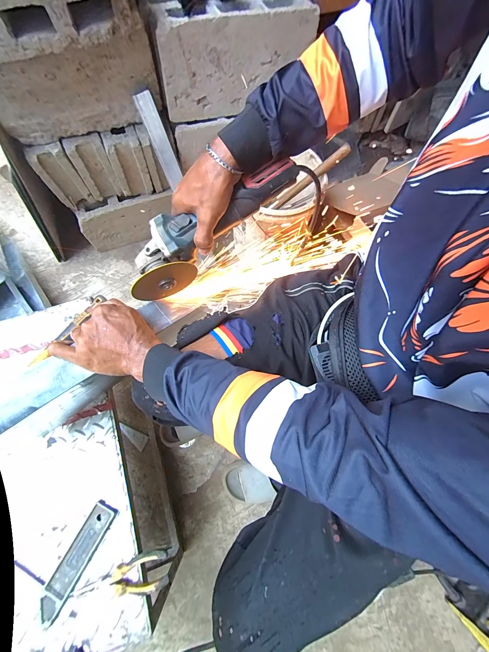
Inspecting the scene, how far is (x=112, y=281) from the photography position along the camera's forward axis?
999 millimetres

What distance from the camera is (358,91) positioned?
0.283 meters

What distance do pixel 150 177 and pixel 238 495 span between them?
101.8 cm

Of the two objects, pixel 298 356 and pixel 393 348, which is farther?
pixel 298 356

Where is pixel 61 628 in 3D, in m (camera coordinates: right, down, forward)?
(-0.309, 0.512, 0.441)

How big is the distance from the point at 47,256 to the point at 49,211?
228 mm

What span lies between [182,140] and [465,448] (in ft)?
2.919

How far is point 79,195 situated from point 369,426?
3.400 ft

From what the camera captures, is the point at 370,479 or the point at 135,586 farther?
the point at 135,586

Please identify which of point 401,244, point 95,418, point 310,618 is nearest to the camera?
point 401,244

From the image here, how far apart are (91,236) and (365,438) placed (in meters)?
1.070

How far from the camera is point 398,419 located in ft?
0.565

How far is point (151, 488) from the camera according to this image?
2.539 ft

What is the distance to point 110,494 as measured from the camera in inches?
20.06

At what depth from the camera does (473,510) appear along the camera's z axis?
0.129m

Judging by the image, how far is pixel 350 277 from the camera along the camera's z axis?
0.397 m

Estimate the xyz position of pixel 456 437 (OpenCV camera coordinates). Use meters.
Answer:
(0.117, 0.061, 0.144)

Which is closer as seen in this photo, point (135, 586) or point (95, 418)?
point (135, 586)

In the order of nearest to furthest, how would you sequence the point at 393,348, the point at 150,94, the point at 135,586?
the point at 393,348 < the point at 135,586 < the point at 150,94

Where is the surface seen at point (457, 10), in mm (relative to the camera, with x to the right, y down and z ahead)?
(168, -249, 206)

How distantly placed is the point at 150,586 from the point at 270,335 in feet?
1.609

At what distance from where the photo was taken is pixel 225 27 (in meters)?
0.585

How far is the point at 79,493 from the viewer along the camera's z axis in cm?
50.7
